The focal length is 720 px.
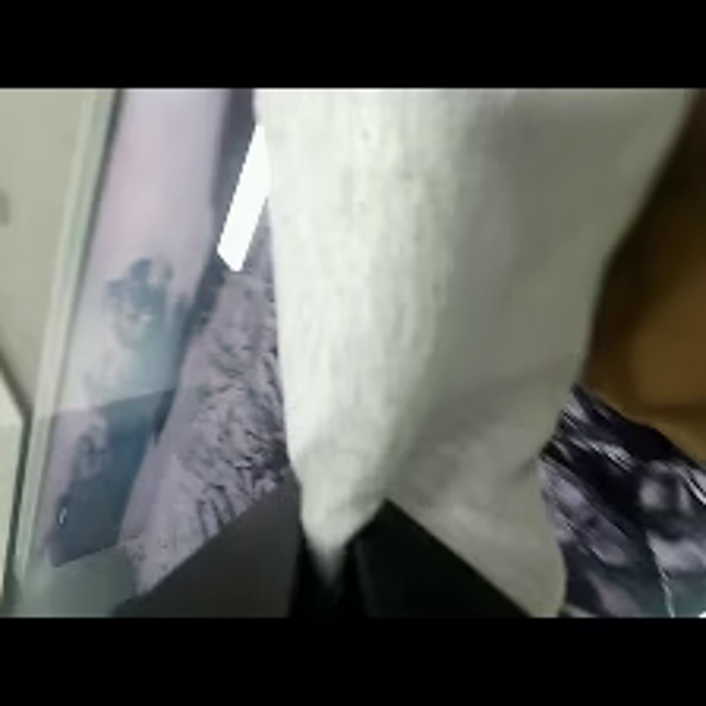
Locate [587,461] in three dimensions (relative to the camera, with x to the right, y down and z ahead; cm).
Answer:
(19.0, 4.7, 49.1)

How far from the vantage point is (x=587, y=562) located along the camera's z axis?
0.503m

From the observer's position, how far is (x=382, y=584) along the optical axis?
11.6 cm

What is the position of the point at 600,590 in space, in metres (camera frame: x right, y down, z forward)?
(0.202, 0.137, 0.500)

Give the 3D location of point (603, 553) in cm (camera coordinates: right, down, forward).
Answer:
(20.1, 11.0, 49.3)

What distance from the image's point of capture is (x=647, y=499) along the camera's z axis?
46.3cm

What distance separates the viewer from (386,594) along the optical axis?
113 millimetres

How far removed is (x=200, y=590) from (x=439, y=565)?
1.53 inches

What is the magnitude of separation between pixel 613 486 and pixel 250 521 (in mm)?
411

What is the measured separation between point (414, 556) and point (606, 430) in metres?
0.399

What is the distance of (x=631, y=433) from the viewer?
0.465m

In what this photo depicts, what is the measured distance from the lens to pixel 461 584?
0.361 ft

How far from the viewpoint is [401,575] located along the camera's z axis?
0.369 ft

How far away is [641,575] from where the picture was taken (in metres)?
0.475

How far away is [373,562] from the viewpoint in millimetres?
125
